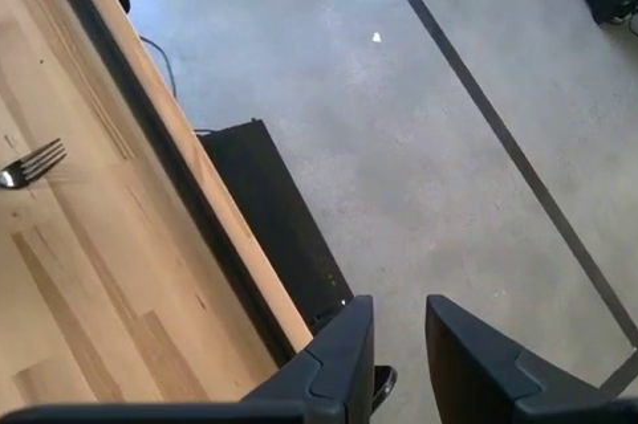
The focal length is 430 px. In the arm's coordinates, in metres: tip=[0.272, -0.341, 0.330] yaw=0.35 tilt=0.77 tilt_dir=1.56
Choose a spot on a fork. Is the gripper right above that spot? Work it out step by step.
Fork: pixel (29, 167)
Going straight down, the gripper lands at: (255, 377)
Gap right in the image ≈ -0.227 m
Gap up in the image ≈ 0.184 m
Image right, in the arm's axes = (cos(yaw), sin(yaw)) = (cos(0.35), sin(0.35)) = (0.939, 0.343)
Image up, in the arm's axes = (-sin(yaw), cos(yaw)) = (-0.343, 0.939)
Move = gap right × image right + gap up × image up = -0.227 × (0.939, 0.343) + 0.184 × (-0.343, 0.939) = (-0.276, 0.095) m
Target = tip + move = (0.272, -0.341) + (-0.276, 0.095) = (-0.004, -0.246) m
Distance to move = √((-0.276)² + 0.095²) = 0.292 m
Lined up (within 0.02 m)? 0.292 ≥ 0.02, so no
